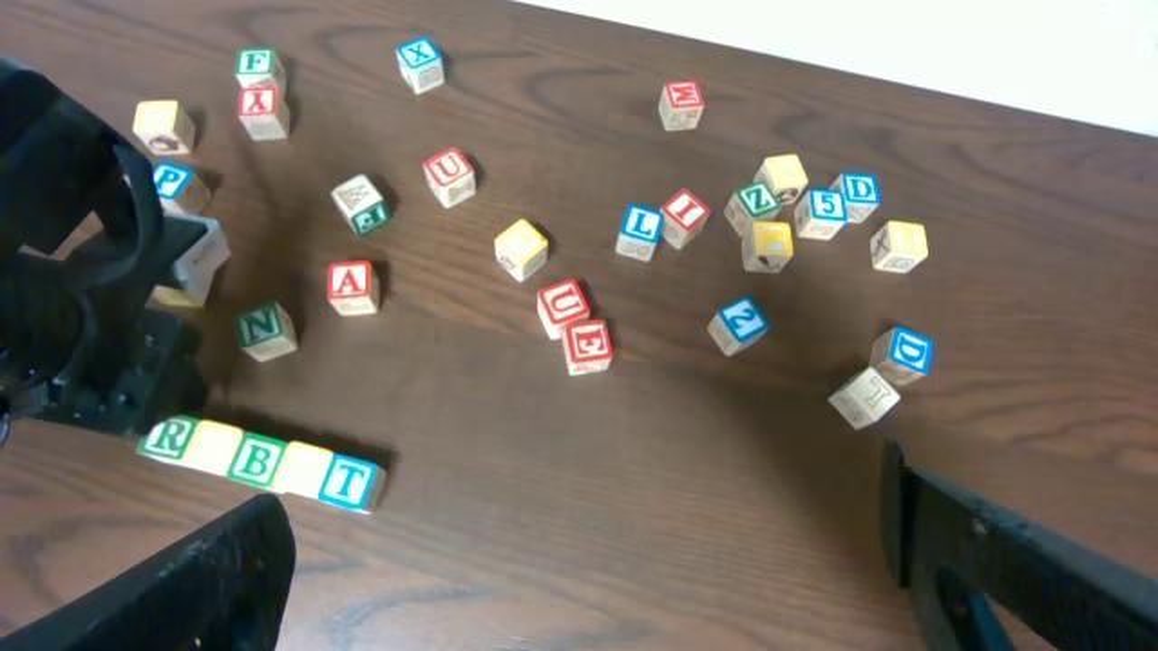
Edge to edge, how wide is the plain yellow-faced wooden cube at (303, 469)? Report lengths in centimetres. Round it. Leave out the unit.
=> 3
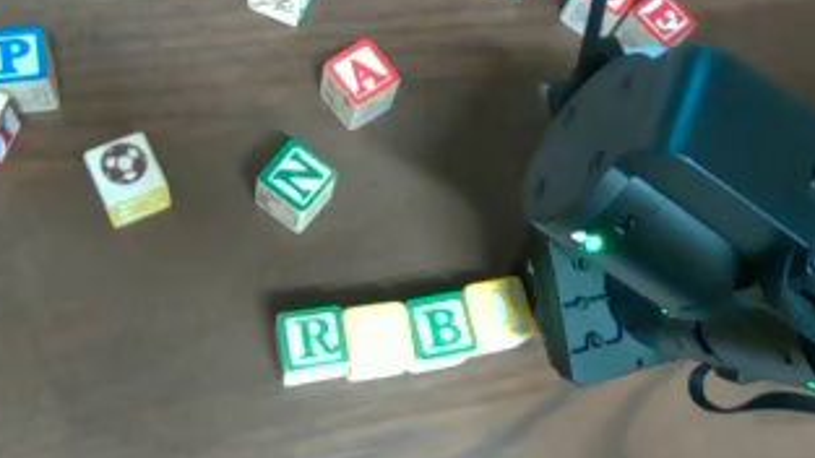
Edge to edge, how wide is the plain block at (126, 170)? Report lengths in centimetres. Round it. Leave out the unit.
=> 3
